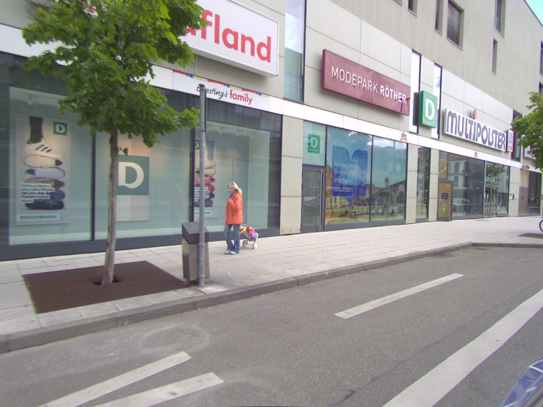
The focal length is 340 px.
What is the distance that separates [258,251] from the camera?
791 centimetres

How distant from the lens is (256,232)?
8.30 meters

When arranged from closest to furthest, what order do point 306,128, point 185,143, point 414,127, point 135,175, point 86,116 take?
point 86,116
point 135,175
point 185,143
point 306,128
point 414,127

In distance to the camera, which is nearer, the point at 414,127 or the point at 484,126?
the point at 414,127

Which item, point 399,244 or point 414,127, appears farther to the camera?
point 414,127

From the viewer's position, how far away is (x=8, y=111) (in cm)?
712

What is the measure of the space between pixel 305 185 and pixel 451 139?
1154 cm

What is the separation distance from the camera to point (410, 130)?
15475 mm

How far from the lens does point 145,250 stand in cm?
752

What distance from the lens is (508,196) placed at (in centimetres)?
2566

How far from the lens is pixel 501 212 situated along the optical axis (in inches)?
949

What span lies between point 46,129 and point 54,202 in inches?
62.2

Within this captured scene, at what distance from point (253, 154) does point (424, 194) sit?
980cm

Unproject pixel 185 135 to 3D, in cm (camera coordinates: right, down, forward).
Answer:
(-250, -191, 974)

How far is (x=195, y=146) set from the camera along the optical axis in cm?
994

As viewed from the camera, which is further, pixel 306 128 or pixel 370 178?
pixel 370 178

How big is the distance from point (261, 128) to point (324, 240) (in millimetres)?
3767

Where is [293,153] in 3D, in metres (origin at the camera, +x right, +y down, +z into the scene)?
(0.71, -1.55, 10.79)

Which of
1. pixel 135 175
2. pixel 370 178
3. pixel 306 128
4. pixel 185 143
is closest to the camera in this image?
pixel 135 175

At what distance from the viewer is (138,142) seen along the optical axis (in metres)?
8.87

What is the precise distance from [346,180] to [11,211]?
1016 cm

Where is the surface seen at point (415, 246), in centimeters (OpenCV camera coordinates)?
(413, 119, 970)

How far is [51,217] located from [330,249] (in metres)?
6.63
